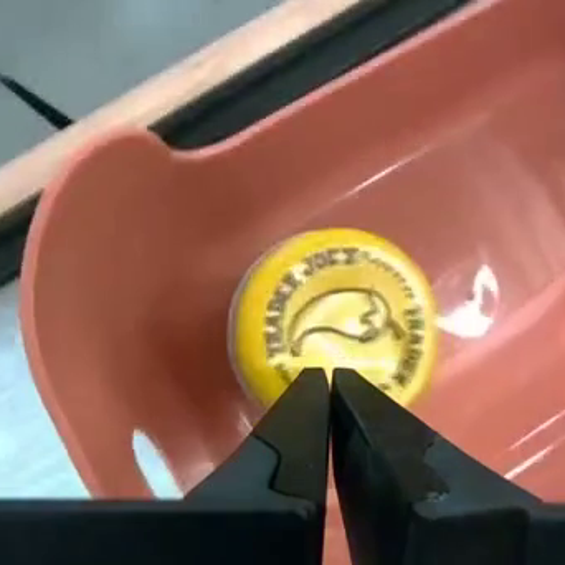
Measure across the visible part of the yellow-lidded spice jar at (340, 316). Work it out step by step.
Real span ≈ 5.7 cm
Opposite edges: (230, 319), (436, 314)
Span in the image = √((436 − 230)² + (319 − 314)²) = 206 px
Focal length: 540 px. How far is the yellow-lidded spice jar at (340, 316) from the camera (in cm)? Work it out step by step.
Distance from the camera = focal length × real span / span in the image = 540 × 5.7 / 206 = 14.9 cm
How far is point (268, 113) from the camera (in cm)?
22.8
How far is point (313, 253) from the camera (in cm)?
15.0
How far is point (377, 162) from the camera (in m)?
0.236
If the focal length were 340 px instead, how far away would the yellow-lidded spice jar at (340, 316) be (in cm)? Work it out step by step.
Distance from the camera = focal length × real span / span in the image = 340 × 5.7 / 206 = 9.4 cm
